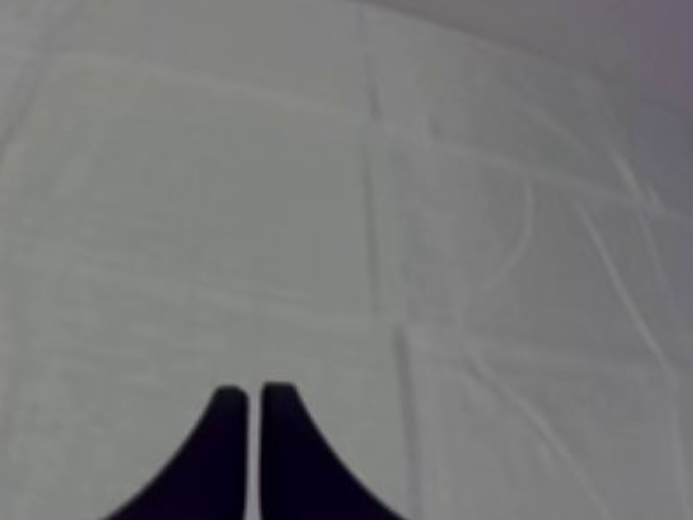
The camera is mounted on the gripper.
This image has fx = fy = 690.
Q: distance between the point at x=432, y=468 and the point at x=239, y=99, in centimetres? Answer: 28.3 centimetres
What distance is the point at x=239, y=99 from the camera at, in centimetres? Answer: 46.1 centimetres
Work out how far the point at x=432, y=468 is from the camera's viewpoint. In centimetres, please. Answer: 30.8 centimetres
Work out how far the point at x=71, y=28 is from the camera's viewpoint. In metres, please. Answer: 0.467 metres
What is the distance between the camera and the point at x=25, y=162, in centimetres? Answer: 36.4 centimetres
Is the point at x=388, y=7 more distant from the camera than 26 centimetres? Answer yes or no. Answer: yes
